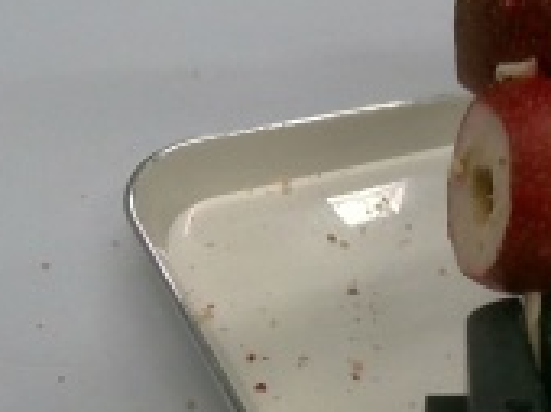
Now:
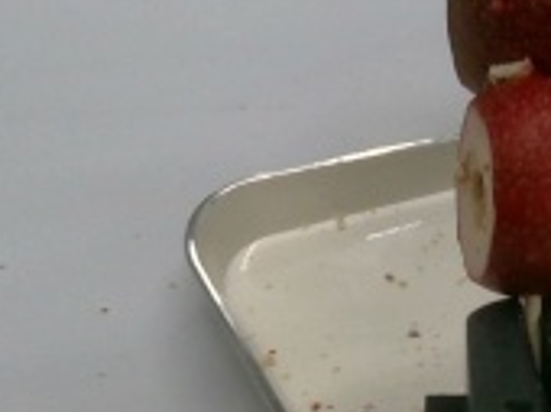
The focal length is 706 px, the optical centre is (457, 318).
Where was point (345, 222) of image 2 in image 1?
[290, 185]
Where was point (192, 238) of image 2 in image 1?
[133, 196]
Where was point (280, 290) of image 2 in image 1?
[221, 248]
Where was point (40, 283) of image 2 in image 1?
out of view
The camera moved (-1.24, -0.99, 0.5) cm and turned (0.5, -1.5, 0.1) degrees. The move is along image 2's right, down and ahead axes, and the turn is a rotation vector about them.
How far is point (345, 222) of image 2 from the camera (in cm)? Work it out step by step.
In image 1: (290, 185)
Lens distortion: small
Corrected for the turn = (290, 185) rotated by (-0.5, 1.5, -0.1) degrees = (309, 192)
Shift in x = 309 - 345 = -36 px
Pixels from centre = 309 - 457 = -148 px
Depth = (focal length × move right - pixels from centre × move ahead) / shift = (706 × (-1.24) - (-148) × 0.5) / (-36) = (-875.44 - (-74)) / (-36) = -801.44 / (-36) = 22.3 cm
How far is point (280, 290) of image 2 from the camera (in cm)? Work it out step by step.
In image 1: (221, 248)
Lens distortion: small
Corrected for the turn = (221, 248) rotated by (-0.5, 1.5, -0.1) degrees = (241, 255)
Shift in x = 241 - 280 = -39 px
Pixels from centre = 241 - 457 = -216 px
Depth = (focal length × move right - pixels from centre × move ahead) / shift = (706 × (-1.24) - (-216) × 0.5) / (-39) = (-875.44 - (-108)) / (-39) = -767.44 / (-39) = 19.7 cm
